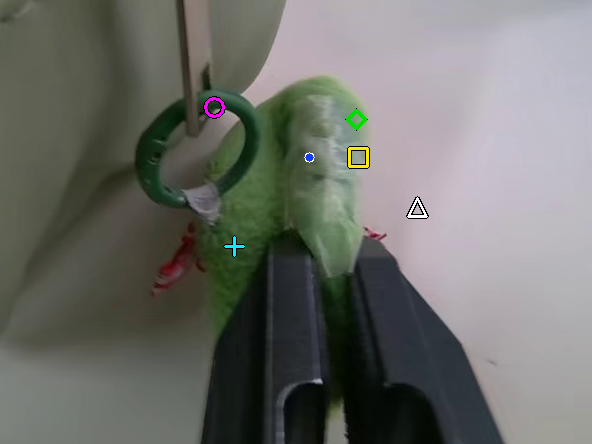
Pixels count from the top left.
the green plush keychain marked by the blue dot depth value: 85 millimetres
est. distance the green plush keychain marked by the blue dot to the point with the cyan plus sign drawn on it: 22 millimetres
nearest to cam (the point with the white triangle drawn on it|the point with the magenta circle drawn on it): the point with the magenta circle drawn on it
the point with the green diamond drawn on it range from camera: 97 millimetres
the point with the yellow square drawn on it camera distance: 91 millimetres
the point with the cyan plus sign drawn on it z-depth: 89 millimetres
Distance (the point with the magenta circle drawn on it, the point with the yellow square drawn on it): 30 millimetres
